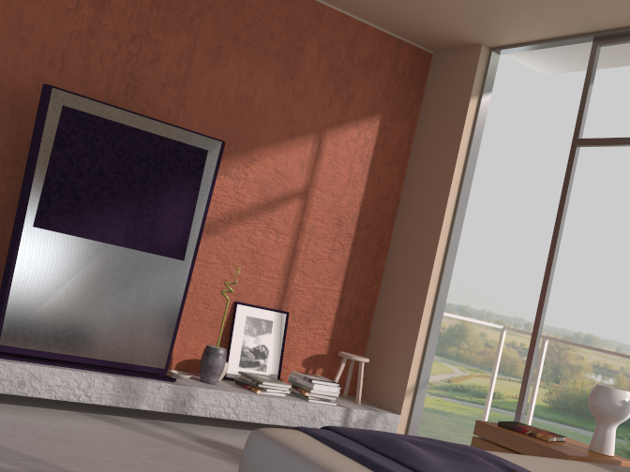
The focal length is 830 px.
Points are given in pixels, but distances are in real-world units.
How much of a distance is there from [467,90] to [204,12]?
209 cm

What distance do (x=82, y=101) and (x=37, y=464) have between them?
2149 mm

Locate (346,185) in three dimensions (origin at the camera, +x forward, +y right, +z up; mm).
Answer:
(6476, 245, 392)

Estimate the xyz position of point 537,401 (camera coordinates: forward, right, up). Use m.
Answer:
(22.46, 6.00, -4.45)

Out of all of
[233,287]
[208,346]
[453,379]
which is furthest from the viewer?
[453,379]

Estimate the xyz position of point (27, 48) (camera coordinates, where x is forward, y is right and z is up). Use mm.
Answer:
(5122, -1772, 1160)

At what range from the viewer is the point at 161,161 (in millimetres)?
5220

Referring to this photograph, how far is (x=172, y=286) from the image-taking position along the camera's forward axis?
528 cm

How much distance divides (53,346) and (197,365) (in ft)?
4.18

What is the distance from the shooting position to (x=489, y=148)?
23.1 metres

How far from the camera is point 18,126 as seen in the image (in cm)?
513

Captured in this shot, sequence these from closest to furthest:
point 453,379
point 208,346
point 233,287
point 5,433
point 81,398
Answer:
1. point 5,433
2. point 81,398
3. point 208,346
4. point 233,287
5. point 453,379

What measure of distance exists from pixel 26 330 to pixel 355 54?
10.5 feet

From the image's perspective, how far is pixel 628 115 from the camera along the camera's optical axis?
2278 centimetres

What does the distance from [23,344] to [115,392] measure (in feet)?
2.00

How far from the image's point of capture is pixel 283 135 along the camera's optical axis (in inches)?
242

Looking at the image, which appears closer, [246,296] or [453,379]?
[246,296]

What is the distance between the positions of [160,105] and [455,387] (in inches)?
727

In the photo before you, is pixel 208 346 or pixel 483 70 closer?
pixel 208 346

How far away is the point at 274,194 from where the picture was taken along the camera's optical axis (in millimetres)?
6137

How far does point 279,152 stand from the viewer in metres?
6.14

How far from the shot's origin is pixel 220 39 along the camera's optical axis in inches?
229

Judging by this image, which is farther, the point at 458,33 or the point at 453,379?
the point at 453,379
